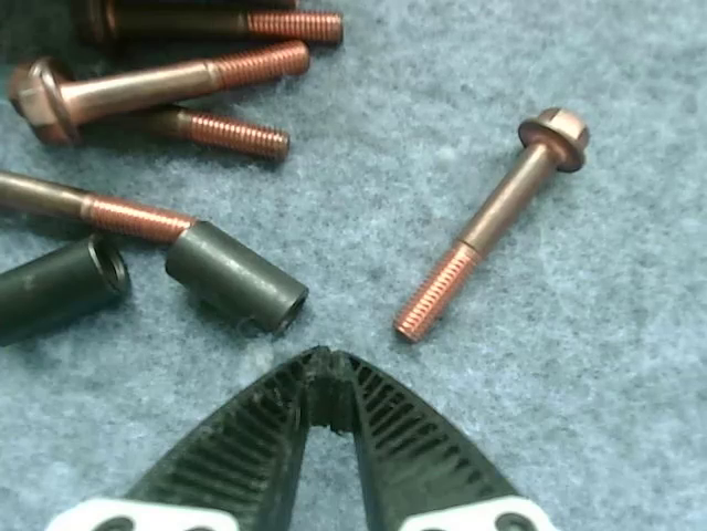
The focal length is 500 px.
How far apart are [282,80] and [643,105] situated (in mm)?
109

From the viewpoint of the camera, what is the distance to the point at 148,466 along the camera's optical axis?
132 millimetres

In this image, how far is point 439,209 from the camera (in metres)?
0.144

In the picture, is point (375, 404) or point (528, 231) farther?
point (528, 231)

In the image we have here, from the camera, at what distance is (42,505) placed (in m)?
0.129

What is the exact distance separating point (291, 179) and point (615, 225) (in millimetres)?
95

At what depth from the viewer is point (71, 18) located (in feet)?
0.453

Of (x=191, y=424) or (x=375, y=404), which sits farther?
(x=191, y=424)

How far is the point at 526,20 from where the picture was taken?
0.154 metres

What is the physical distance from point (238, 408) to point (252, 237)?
0.183 feet

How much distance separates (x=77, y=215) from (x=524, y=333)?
0.125m

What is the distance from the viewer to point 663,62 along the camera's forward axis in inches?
6.01

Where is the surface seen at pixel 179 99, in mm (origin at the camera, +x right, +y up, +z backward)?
(-50, 45, -135)

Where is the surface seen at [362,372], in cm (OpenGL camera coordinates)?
(-0.1, -2.5, -11.5)

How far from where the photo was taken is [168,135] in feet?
0.460

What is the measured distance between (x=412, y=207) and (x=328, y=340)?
0.147 ft

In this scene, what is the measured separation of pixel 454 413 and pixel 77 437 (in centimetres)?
10.1

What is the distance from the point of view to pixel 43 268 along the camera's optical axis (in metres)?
0.124

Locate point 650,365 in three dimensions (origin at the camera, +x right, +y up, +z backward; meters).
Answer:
(0.079, -0.028, -0.139)

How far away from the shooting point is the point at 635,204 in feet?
0.479
